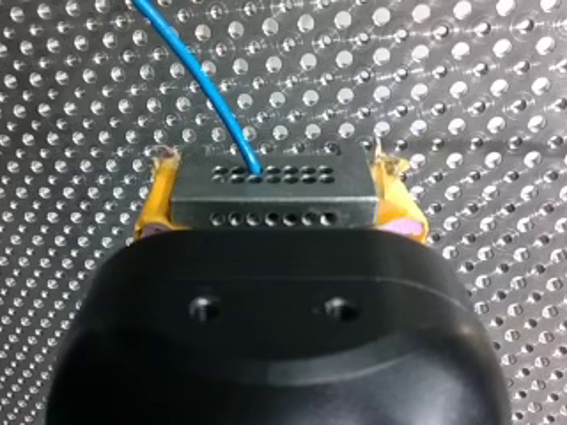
Which lies at the greater depth: pixel <411, 195> or the grey perforated metal connector near <271, 208>?
pixel <411, 195>
Which lies at the greater depth: pixel <20, 291> or pixel <112, 66>?
pixel <20, 291>
Which lies at the greater depth: pixel <286, 181> or pixel <0, 110>?
pixel <0, 110>
Guess how far pixel <105, 254> is from the lens. Roughly is fine.
~40 cm
Work out how far pixel <41, 162> is from the camera's viewpoint. Roughly is fine.
~37 cm
Straight-line distance, pixel <112, 66> to pixel <41, 162>? Roughly is fine.
~10 cm
